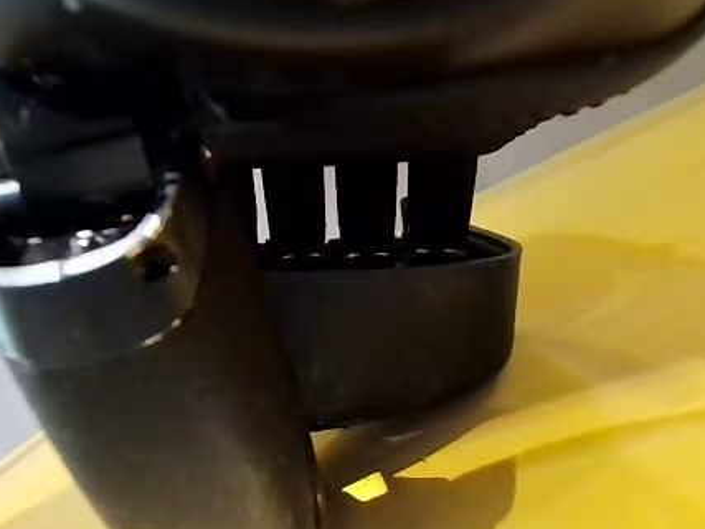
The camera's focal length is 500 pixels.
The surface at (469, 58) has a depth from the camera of 2.3 in.
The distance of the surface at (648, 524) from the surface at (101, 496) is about 3.5 in.
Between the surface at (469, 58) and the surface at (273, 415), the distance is 2.0 in.
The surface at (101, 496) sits 2.5 in from the camera.
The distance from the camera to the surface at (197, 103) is 2.4 in.
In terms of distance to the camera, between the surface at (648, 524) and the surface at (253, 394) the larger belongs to the surface at (648, 524).
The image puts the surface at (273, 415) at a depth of 2.7 in.
